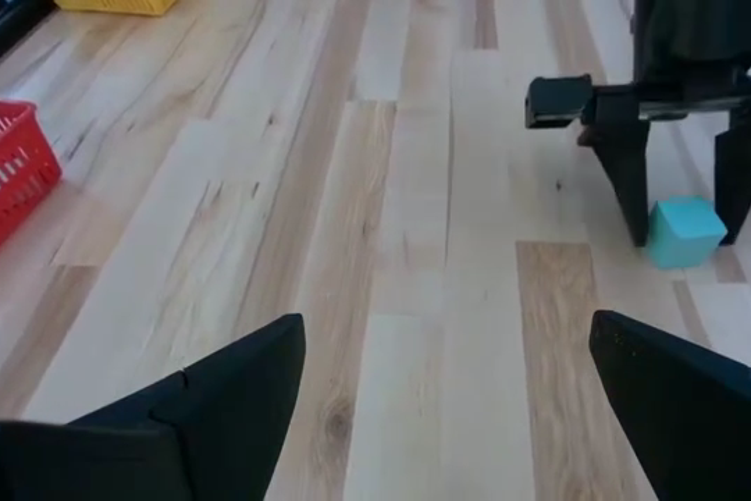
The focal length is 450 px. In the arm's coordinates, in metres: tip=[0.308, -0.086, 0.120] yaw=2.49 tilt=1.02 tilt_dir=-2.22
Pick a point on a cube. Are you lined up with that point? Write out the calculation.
Cube: pixel (687, 231)
Going straight down, the gripper lands at: (432, 468)
Offset right in the image ≈ 0.148 m
Offset up in the image ≈ 0.114 m
Image right, in the arm's axes = (cos(yaw), sin(yaw)) = (cos(2.49), sin(2.49)) = (-0.795, 0.606)
Image up, in the arm's axes = (-sin(yaw), cos(yaw)) = (-0.606, -0.795)
Move = offset right · image right + offset up · image up = 0.148 · (-0.795, 0.606) + 0.114 · (-0.606, -0.795) = (-0.187, -0.001) m
Goal = tip + move = (0.308, -0.086) + (-0.187, -0.001) = (0.121, -0.087) m
Distance to move = √((-0.187)² + (-0.001)²) = 0.187 m
Lined up (within 0.02 m)? 0.187 ≥ 0.02, so no
